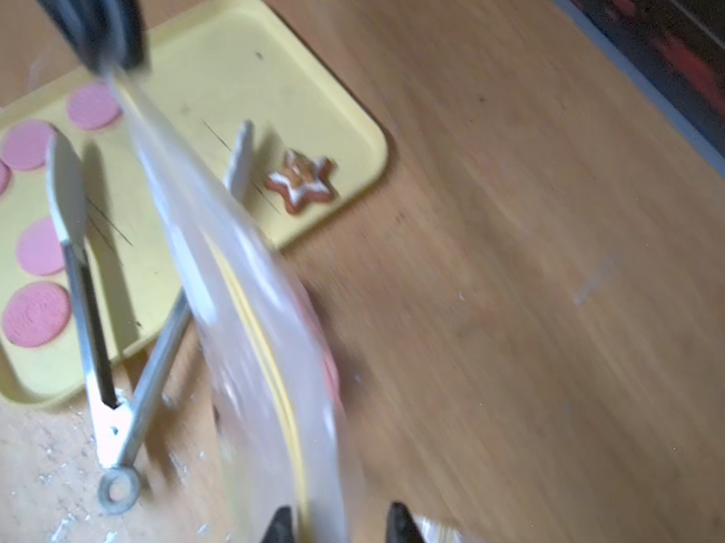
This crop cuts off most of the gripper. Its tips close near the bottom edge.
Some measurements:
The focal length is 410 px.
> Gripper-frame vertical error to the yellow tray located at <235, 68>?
9.3 centimetres up
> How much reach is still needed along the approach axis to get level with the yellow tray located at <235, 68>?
32.8 centimetres
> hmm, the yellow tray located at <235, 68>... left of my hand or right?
Left
